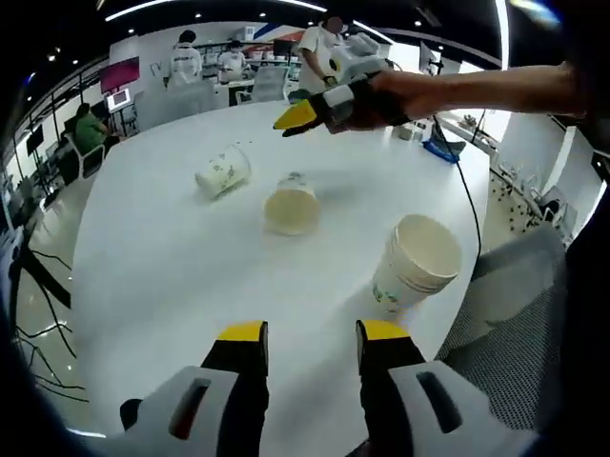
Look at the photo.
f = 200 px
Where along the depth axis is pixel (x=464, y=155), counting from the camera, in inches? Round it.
33 in, roughly.
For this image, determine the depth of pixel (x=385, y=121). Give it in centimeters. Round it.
The camera is 25 cm from pixel (x=385, y=121).
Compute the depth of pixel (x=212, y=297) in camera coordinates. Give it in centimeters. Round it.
It's about 20 cm away.
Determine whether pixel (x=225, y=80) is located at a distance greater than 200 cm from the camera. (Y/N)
Y
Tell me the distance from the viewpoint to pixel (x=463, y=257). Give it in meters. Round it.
It's roughly 0.29 m from the lens.
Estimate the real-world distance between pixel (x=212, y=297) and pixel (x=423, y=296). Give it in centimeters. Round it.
About 22 cm apart.
